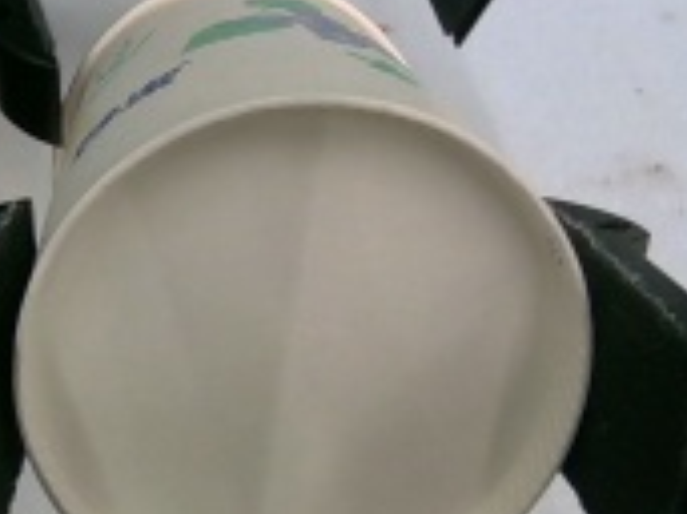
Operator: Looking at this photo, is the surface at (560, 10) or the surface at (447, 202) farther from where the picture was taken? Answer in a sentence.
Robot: Looking at the surface at (560, 10) and the surface at (447, 202), the one further back is the surface at (560, 10).
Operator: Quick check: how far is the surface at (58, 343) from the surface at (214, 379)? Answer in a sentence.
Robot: The distance separating the surface at (58, 343) and the surface at (214, 379) is roughly 1.5 cm.
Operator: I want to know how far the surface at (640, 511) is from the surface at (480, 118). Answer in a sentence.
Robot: From the surface at (640, 511) to the surface at (480, 118) it is 22.7 cm.
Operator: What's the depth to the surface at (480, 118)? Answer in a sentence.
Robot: The surface at (480, 118) has a depth from the camera of 30.2 cm.
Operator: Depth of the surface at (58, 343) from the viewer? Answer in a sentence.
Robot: Measured from the camera, the surface at (58, 343) is 7.9 cm away.
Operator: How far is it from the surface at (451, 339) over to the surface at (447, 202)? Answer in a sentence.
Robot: Taking depth into account, the surface at (451, 339) and the surface at (447, 202) are 1.3 cm apart.
